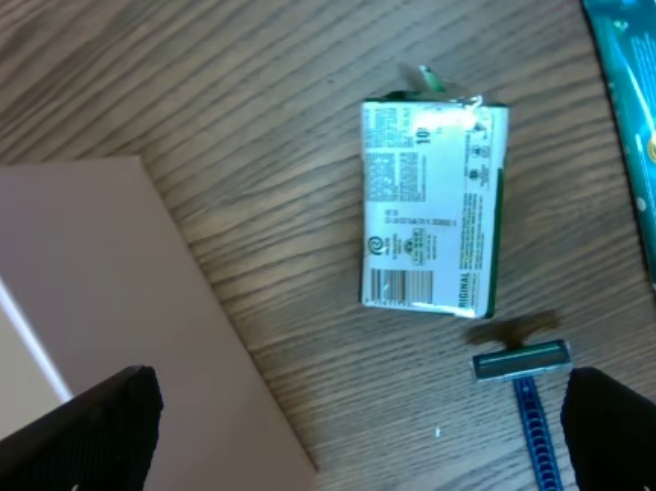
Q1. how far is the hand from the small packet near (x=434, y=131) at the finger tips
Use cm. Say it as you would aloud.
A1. twelve centimetres

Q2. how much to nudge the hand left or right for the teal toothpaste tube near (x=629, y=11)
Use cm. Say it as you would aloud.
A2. eleven centimetres right

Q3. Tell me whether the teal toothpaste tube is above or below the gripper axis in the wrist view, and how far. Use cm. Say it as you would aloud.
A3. six centimetres up

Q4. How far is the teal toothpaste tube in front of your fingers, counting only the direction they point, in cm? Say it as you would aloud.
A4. fourteen centimetres

